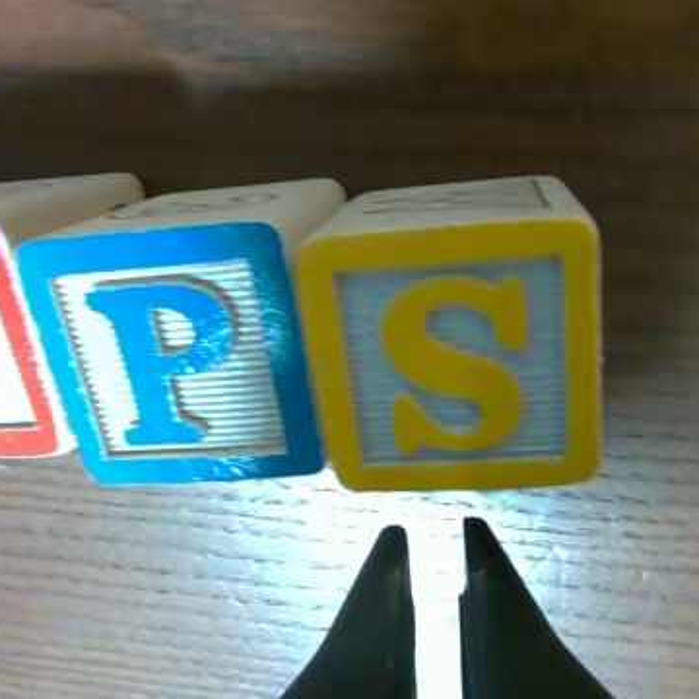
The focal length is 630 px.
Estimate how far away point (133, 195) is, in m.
0.089
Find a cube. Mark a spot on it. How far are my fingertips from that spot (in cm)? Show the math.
Where the fingertips would meet: pixel (417, 578), depth ≈ 9.5 cm
Cube: pixel (449, 268), depth ≈ 6.1 cm
Ahead = object depth - fingertip depth = 6.1 - 9.5 = -3.4 cm
Right of the fingertips ≈ 0.3 cm
Down from the fingertips ≈ -4.2 cm
Total distance = √(ahead² + right² + down²) = √((-3.4)² + 0.3² + (-4.2)²) = 5.4 cm
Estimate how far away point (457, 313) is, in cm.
6.3
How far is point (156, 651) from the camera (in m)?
0.128
